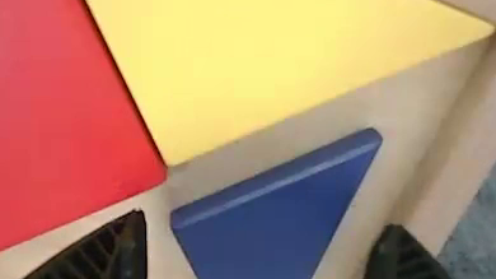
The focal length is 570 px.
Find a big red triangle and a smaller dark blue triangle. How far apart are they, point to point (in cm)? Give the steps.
Big red triangle: at (6, 101), depth ≈ 12.0 cm
Smaller dark blue triangle: at (275, 217), depth ≈ 13.3 cm
Difference across the image ≈ 6.4 cm
Depth difference = 13.3 - 12.0 = 1.3 cm
Total distance = √(difference across the image² + depth difference²) = √(6.4² + 1.3²) = 6.5 cm
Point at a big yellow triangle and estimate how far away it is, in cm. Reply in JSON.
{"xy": [213, 10], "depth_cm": 11.3}
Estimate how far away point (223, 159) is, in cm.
13.2
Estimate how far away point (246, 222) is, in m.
0.133
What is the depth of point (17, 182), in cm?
12.6
